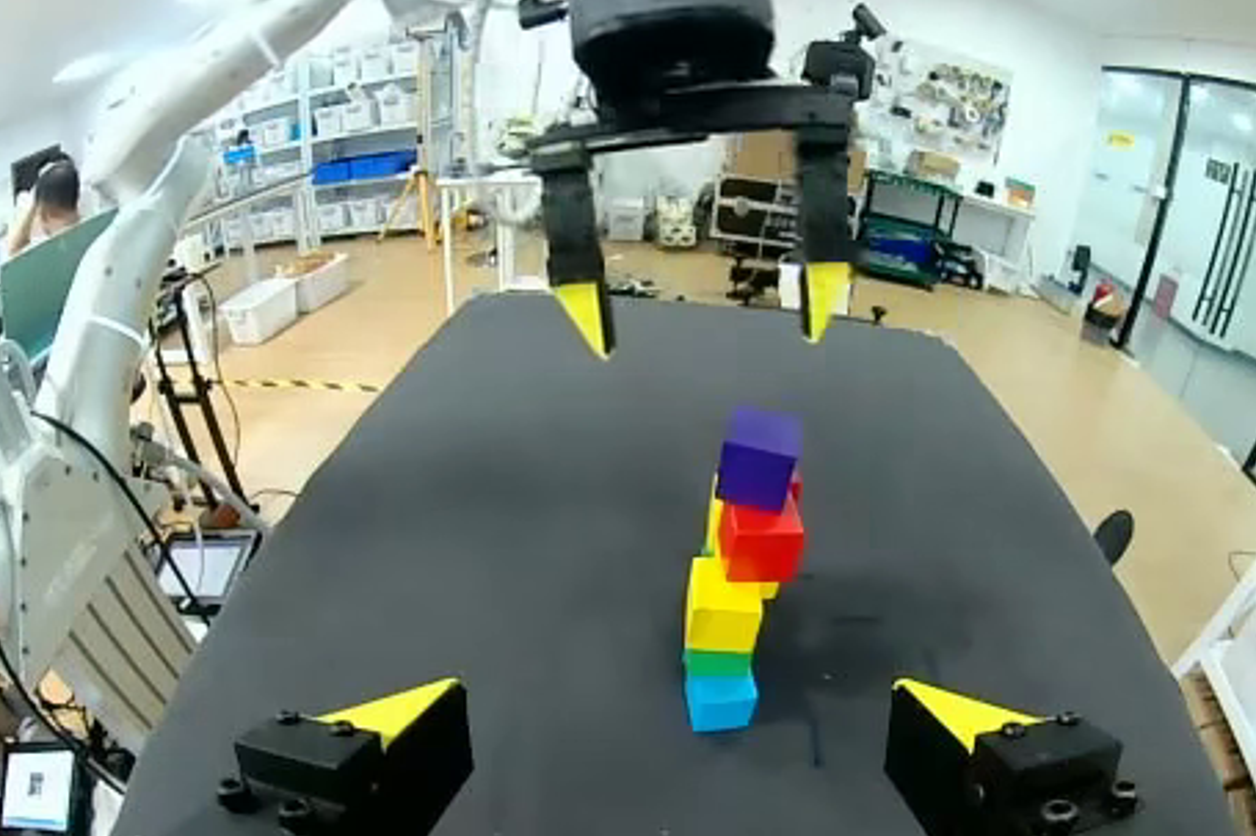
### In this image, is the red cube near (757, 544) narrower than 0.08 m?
Yes

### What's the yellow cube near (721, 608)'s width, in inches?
Roughly 1.2 in

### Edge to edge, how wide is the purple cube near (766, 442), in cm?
Roughly 3.0 cm

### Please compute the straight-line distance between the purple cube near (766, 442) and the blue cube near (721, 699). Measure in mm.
Roughly 127 mm

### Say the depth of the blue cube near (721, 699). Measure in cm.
Roughly 27.0 cm

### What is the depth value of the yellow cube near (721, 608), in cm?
Roughly 24.2 cm

